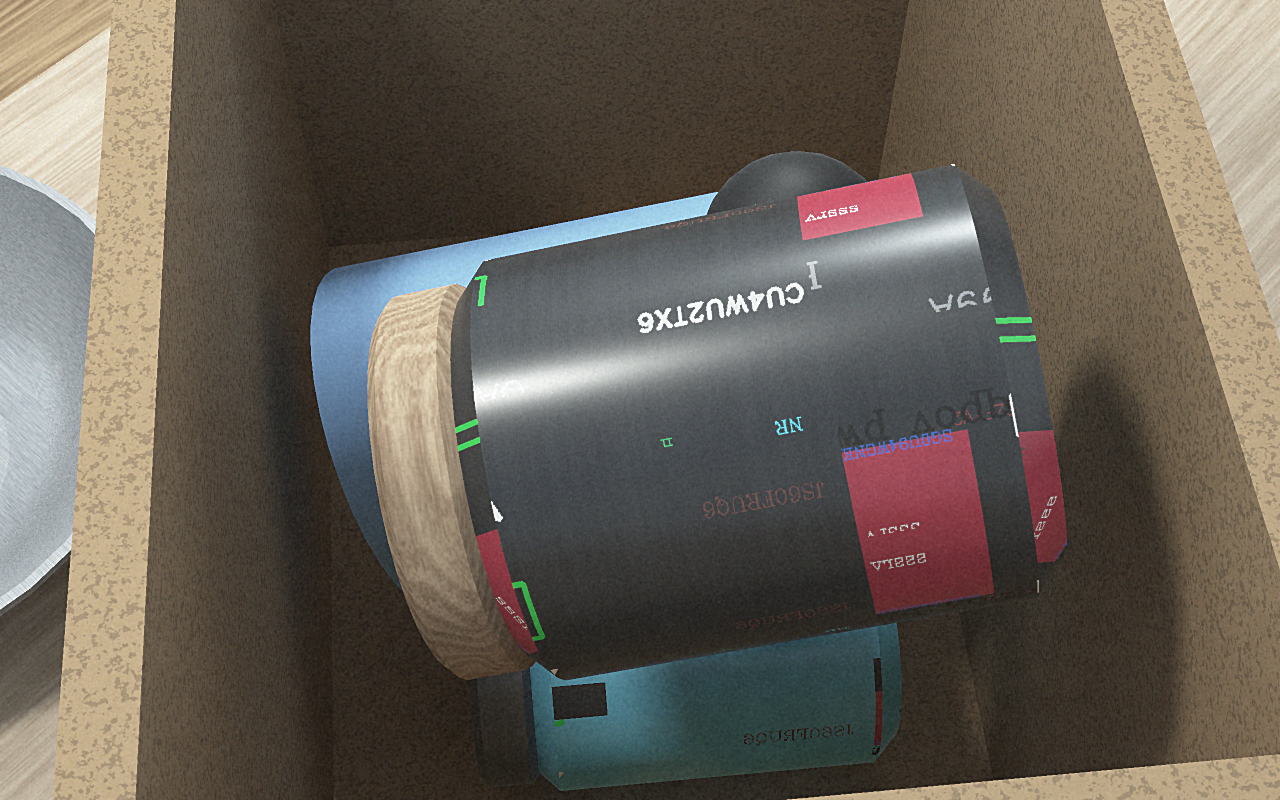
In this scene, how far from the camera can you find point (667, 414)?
30.5 cm

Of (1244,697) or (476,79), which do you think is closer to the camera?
(1244,697)

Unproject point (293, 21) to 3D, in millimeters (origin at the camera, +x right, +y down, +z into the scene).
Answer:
(-95, -104, 513)

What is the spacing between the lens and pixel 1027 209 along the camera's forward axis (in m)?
0.423

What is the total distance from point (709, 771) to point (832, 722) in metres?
0.035

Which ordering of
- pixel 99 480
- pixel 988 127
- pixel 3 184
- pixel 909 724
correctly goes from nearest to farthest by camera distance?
pixel 99 480 < pixel 988 127 < pixel 909 724 < pixel 3 184

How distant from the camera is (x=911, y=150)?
54.2cm

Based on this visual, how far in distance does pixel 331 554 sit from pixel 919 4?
227 millimetres

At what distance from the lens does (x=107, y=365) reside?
0.313 m

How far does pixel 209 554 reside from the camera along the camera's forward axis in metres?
0.347

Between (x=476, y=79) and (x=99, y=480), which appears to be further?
(x=476, y=79)

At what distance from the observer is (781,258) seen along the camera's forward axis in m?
0.313

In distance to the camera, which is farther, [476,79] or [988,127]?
[476,79]

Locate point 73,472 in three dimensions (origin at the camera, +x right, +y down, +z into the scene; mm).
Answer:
(-164, 21, 543)

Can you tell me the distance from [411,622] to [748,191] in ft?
0.665

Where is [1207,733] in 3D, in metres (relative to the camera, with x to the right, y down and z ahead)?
(0.100, 0.059, 0.332)

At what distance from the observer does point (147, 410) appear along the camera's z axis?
0.308 metres

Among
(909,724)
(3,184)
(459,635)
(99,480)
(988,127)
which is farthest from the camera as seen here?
(3,184)

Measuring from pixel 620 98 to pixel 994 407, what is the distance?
277 millimetres

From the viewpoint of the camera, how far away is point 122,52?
351 mm

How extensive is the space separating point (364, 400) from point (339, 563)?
0.130 metres

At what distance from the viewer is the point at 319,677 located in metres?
0.490

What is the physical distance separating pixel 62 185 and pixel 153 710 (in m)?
0.365
